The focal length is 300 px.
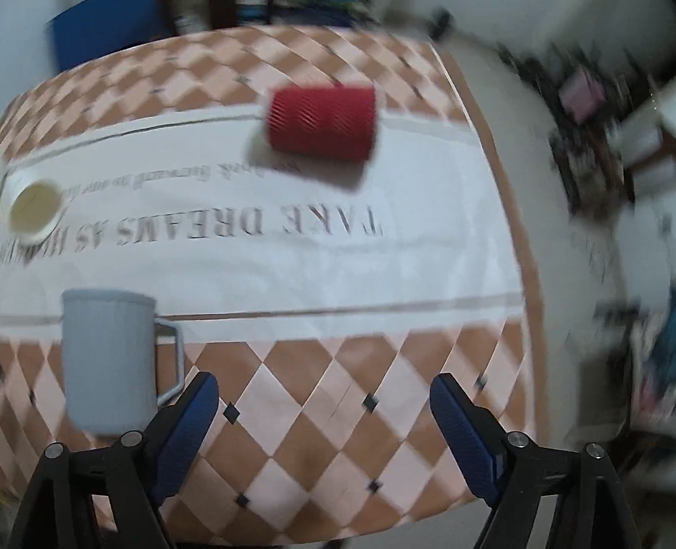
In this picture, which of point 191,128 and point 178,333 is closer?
point 178,333

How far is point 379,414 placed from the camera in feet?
0.762

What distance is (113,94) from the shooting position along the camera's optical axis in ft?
0.874

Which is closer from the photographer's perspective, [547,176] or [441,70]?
[441,70]

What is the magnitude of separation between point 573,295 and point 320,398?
1.570 m

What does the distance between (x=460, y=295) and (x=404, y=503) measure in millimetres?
205

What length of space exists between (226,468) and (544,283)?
4.698 feet

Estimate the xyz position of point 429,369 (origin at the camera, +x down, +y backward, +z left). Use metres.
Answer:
(0.083, -0.251, -0.082)

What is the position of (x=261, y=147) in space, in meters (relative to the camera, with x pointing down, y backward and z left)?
(-0.128, -0.278, 0.074)

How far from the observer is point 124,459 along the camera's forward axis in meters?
0.058

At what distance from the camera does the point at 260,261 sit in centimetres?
24.8

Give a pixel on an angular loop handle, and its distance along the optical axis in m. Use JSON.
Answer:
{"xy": [170, 358], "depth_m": 0.212}

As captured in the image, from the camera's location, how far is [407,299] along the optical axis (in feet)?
0.866

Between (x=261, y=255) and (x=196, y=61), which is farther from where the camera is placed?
(x=196, y=61)

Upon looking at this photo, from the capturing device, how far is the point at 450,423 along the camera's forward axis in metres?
0.093

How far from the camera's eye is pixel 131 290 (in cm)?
21.8

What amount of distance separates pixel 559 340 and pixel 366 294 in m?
1.351

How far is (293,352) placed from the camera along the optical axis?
234mm
